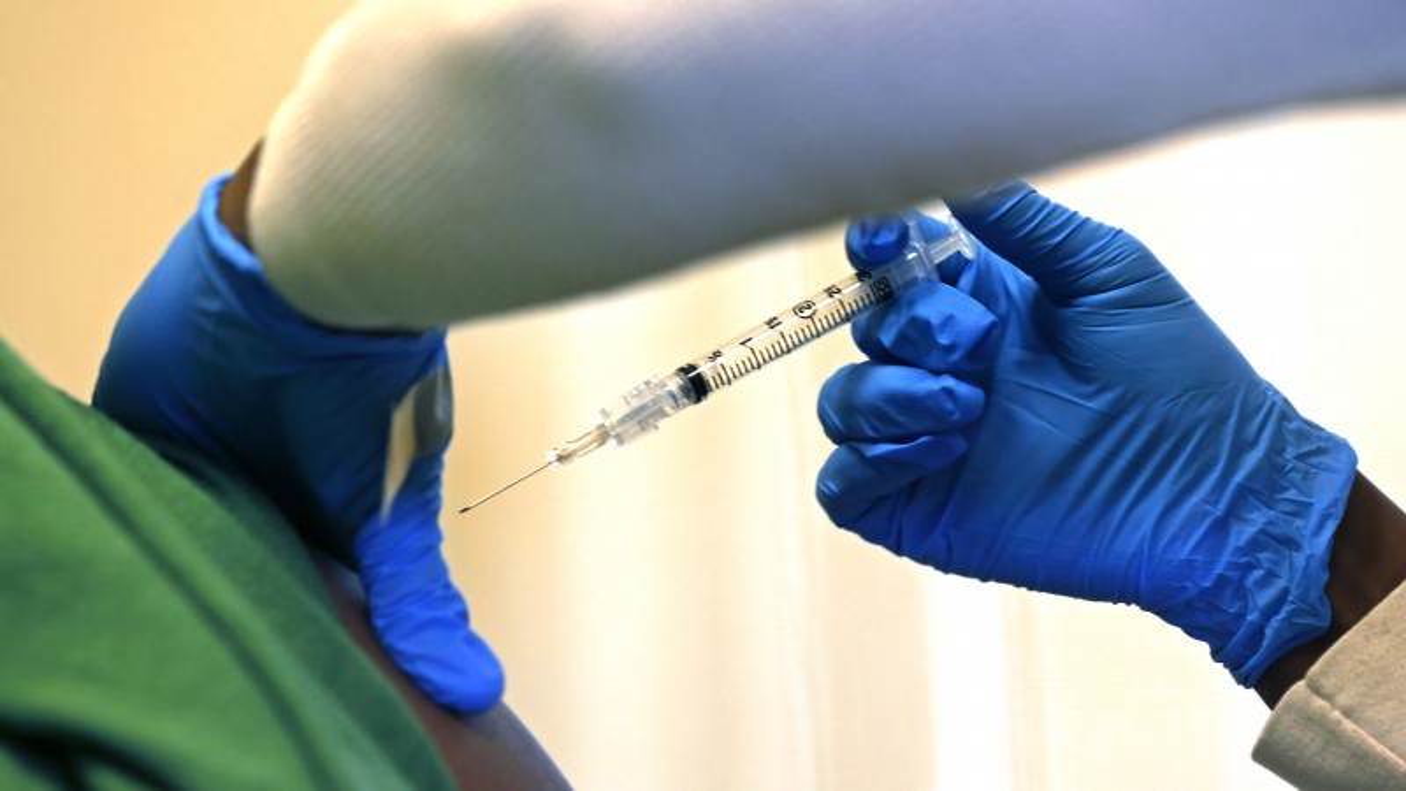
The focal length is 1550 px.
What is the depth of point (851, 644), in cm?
45.2
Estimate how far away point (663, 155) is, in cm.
21.2
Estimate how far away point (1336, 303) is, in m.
0.40
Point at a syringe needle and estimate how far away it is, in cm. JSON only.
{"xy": [505, 487], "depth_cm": 33.6}
